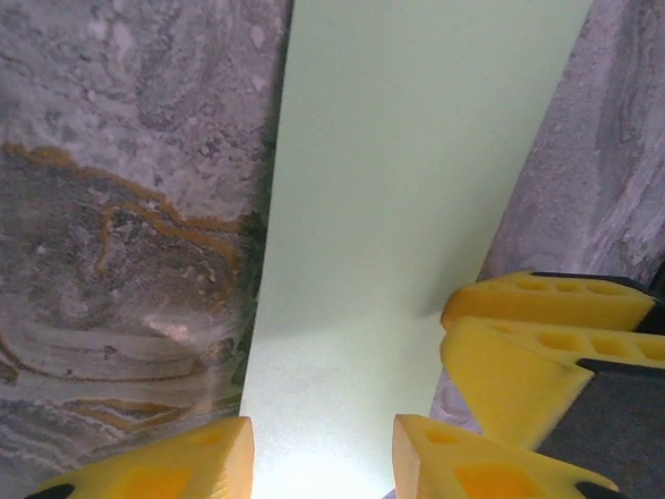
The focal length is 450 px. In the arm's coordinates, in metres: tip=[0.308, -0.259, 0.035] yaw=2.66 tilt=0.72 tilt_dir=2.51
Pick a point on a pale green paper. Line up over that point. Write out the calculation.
Pale green paper: at (416, 99)
Spot straight below the gripper: (263, 384)
Offset right in the picture ≈ 0.044 m
Offset up in the picture ≈ 0.060 m
Picture right, in the arm's axes = (cos(yaw), sin(yaw)) = (cos(2.66), sin(2.66)) = (-0.886, 0.463)
Picture up, in the arm's axes = (-sin(yaw), cos(yaw)) = (-0.463, -0.886)
Move = offset right · picture right + offset up · picture up = 0.044 · (-0.886, 0.463) + 0.060 · (-0.463, -0.886) = (-0.067, -0.033) m
Goal = tip + move = (0.308, -0.259) + (-0.067, -0.033) = (0.241, -0.292) m
Length of the move = √((-0.067)² + (-0.033)²) = 0.075 m
Lined up before moving (within 0.02 m)? 0.075 ≥ 0.02, so no
